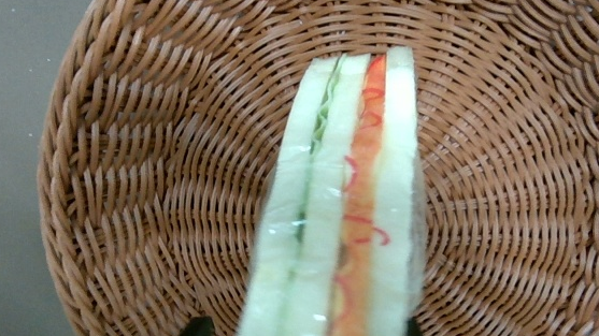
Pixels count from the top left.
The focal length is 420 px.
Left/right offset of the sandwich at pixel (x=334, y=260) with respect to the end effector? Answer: Right 1.1 centimetres
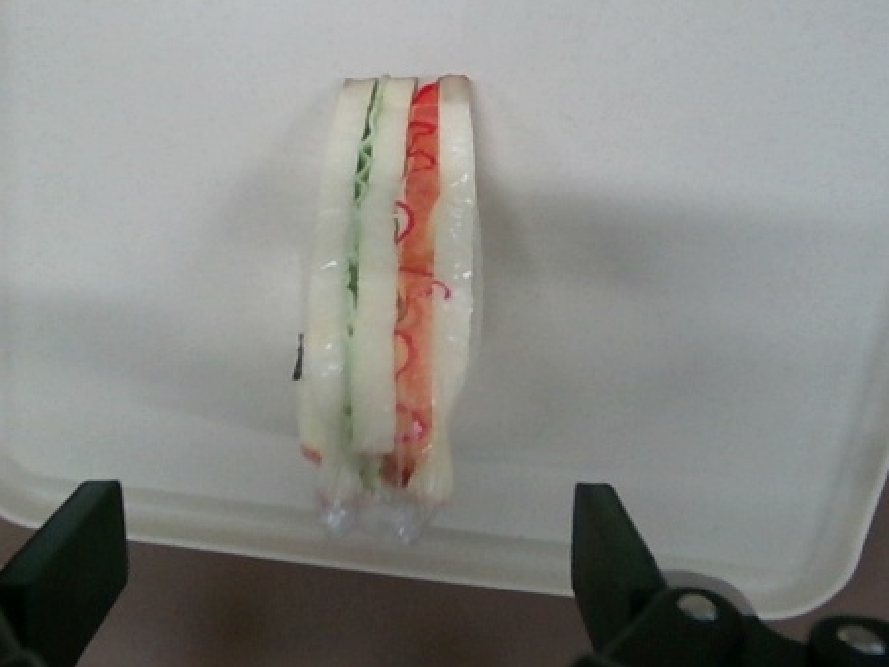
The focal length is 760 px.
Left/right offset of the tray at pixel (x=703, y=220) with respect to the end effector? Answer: Right 12.2 centimetres
